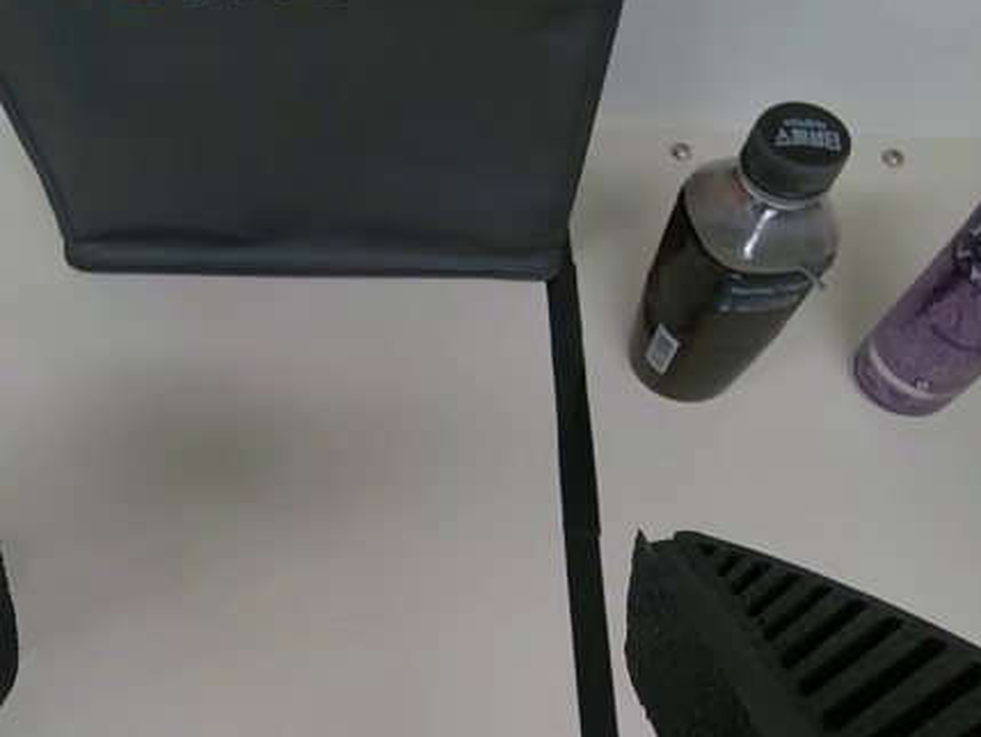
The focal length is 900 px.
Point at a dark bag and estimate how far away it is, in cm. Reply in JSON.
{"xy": [225, 113], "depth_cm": 44.6}
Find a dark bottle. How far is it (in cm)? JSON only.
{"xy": [753, 234], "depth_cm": 39.3}
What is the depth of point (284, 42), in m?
0.409
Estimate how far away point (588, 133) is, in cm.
45.7
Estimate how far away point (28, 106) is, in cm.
44.6
